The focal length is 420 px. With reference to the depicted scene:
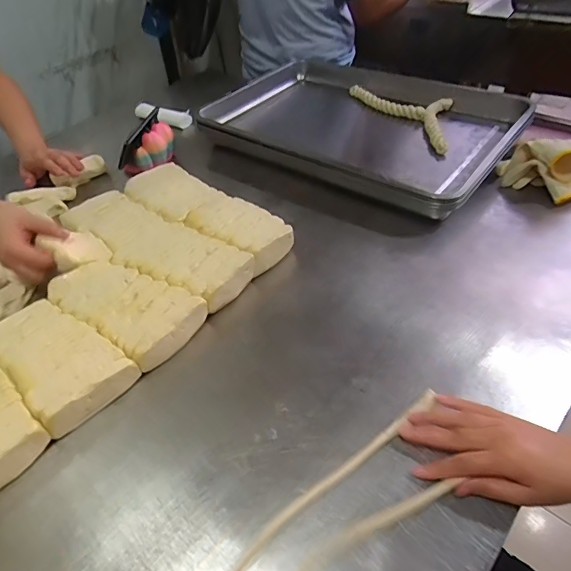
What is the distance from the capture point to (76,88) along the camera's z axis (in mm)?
1552

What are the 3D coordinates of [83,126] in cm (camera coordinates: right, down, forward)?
(-80.3, -63.2, 168.5)

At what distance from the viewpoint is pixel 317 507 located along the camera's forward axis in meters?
0.398

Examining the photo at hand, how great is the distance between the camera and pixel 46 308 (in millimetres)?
560

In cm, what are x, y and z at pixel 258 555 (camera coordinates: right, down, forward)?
(-2.4, 23.9, 37.5)

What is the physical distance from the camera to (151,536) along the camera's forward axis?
1.289 ft

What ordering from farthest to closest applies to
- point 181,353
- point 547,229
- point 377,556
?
point 547,229 > point 181,353 > point 377,556

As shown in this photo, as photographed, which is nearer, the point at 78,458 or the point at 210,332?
the point at 78,458

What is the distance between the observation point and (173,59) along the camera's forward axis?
4.913 ft

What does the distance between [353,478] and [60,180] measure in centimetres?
79.1

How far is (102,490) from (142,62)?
1694 mm

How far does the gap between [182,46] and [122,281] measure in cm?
120.0

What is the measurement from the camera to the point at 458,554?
370mm

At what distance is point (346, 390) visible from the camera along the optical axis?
0.478 m

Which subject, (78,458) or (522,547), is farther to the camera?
(522,547)

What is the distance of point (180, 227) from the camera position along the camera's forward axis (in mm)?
641

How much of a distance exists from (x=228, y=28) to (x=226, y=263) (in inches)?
60.52

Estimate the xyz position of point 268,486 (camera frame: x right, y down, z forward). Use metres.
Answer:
(-0.017, 0.195, 0.411)

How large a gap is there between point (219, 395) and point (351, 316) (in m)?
0.190

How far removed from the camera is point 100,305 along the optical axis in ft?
1.813

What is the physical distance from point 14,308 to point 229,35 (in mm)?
1549

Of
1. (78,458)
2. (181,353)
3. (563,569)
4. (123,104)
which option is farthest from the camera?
(123,104)

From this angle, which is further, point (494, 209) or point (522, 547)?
point (522, 547)
